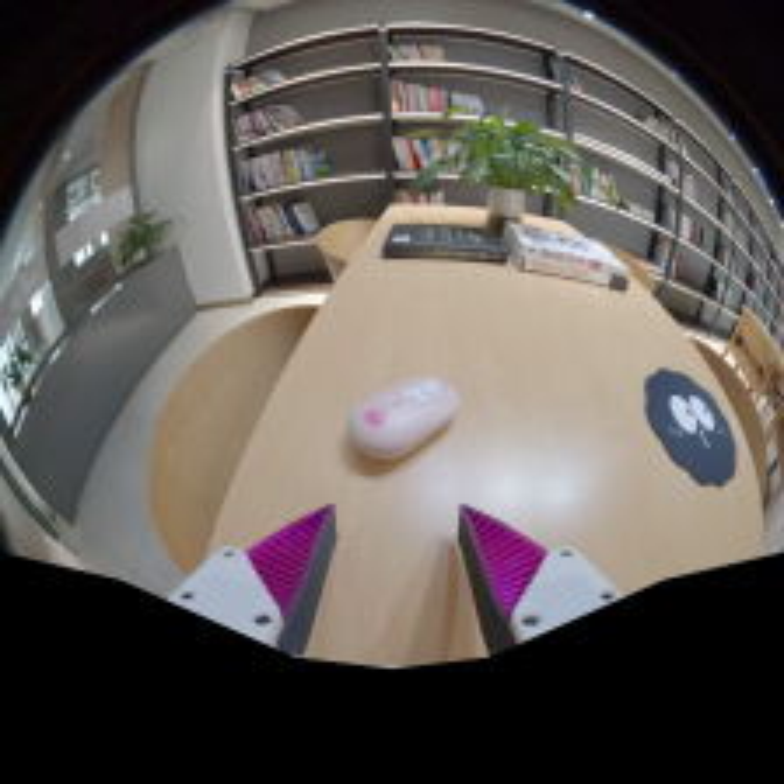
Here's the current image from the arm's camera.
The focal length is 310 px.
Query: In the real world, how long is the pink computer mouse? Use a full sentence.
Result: In real life, the pink computer mouse is about 9.7 centimeters long.
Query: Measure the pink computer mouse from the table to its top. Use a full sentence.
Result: The pink computer mouse rises 3.5 centimeters from the table.
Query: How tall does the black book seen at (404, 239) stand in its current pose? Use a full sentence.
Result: The black book seen at (404, 239) stands 3.2 centimeters high.
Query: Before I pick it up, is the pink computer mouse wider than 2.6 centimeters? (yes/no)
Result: yes
